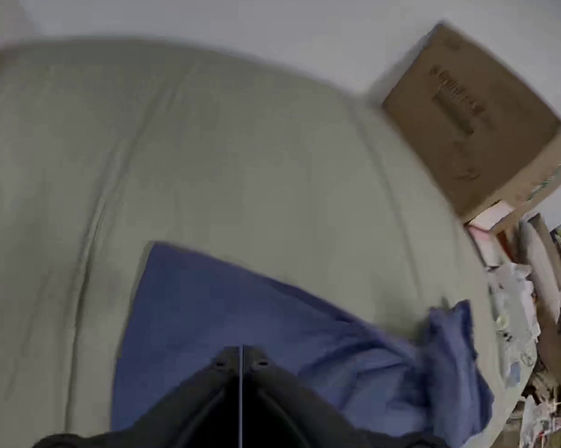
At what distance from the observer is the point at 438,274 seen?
476mm

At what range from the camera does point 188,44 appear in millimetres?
600

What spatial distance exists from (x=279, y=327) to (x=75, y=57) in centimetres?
67.8

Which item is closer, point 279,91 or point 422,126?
point 279,91

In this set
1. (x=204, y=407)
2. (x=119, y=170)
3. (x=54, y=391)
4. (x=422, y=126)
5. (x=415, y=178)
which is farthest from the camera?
(x=422, y=126)

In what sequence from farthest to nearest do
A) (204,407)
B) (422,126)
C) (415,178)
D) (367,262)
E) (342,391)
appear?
(422,126), (415,178), (367,262), (342,391), (204,407)

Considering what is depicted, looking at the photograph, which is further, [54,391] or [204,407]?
[54,391]

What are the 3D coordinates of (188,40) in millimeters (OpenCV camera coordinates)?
(-247, -555, 623)

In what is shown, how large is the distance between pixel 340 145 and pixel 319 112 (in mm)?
131

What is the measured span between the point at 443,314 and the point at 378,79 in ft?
2.968

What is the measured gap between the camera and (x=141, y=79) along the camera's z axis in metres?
0.414

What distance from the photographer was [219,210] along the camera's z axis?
313 mm

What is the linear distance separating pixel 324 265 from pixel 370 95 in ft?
3.051

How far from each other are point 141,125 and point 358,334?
42.2 centimetres

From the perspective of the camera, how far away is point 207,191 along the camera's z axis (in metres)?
0.322

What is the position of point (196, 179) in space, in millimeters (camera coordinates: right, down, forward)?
(-108, -60, 325)

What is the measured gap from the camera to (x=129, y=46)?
1.604 ft

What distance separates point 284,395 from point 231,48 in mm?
881

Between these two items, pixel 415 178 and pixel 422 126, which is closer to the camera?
pixel 415 178

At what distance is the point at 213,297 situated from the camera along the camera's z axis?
0.246 metres

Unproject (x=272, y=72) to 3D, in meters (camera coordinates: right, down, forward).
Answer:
(-0.009, -0.438, 0.676)

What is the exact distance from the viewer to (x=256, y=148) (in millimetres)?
419

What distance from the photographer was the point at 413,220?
53.4 cm
